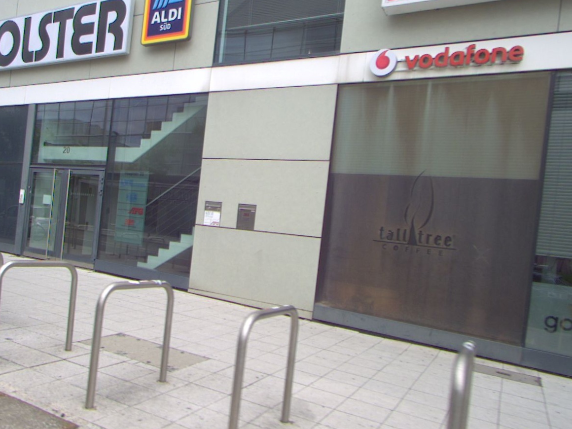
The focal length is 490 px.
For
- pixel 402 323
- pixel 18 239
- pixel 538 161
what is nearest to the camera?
pixel 538 161

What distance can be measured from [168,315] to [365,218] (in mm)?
3405

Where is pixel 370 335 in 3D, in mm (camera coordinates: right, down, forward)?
(1296, 1814, 7699)

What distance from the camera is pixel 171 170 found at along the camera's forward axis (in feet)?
38.5

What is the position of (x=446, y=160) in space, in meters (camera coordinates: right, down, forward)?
(2.33, -0.75, 7.52)

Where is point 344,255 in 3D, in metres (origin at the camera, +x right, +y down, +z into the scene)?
(0.93, 0.65, 8.03)

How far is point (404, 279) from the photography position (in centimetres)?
761

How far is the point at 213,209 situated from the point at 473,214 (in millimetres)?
4408

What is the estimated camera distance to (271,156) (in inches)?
341

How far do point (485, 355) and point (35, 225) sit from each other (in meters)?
10.5

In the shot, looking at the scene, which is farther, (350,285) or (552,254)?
(350,285)

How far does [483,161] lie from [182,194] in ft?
39.8

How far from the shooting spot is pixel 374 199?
7.91 meters

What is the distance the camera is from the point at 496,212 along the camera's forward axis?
23.6 ft

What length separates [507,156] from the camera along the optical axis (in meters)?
7.20

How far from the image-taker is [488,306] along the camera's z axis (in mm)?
7112

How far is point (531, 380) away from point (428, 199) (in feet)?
8.84

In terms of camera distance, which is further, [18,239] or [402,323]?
[18,239]

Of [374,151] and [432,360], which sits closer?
[432,360]

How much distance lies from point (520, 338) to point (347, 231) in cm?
278

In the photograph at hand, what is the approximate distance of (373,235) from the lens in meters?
7.84

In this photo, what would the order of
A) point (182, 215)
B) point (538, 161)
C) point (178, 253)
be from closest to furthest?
1. point (538, 161)
2. point (178, 253)
3. point (182, 215)

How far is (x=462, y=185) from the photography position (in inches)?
291
